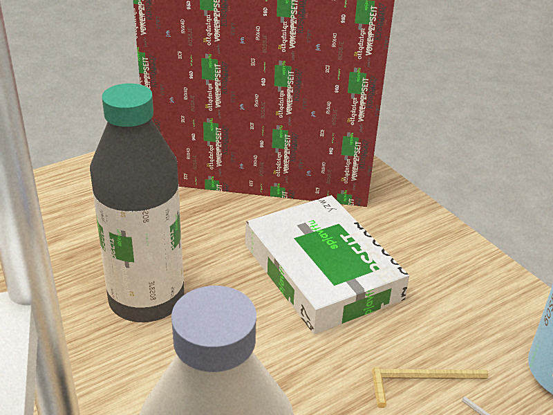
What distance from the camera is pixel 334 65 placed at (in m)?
0.579

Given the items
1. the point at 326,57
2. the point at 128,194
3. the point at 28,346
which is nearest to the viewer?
the point at 28,346

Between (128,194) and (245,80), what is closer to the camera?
(128,194)

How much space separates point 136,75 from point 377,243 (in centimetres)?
183.8

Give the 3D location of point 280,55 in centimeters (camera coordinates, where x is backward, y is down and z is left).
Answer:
(-58.1, -11.6, -0.3)

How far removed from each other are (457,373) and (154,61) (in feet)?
1.066

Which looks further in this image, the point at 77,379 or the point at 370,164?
the point at 370,164

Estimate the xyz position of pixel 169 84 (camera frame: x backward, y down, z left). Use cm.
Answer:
(-60.9, -9.9, 8.6)

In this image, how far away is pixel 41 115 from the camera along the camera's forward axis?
209.3cm

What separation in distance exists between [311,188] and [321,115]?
72mm

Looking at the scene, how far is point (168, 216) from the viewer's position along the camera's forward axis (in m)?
0.496

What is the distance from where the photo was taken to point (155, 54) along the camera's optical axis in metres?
0.595

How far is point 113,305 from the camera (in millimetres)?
541

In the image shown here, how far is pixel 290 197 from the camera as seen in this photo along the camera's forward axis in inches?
25.99

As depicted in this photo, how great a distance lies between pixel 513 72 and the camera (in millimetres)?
2394

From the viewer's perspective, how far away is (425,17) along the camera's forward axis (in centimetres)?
271.2

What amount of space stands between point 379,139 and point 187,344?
1.836 metres

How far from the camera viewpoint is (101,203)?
0.484m

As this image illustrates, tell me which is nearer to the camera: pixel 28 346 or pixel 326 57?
pixel 28 346

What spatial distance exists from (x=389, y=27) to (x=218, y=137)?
0.553 ft

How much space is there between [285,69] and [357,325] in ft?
0.661

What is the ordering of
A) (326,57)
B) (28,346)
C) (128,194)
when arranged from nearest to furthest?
1. (28,346)
2. (128,194)
3. (326,57)

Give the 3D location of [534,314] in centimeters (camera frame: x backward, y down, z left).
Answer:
(-56.0, 7.8, -19.0)
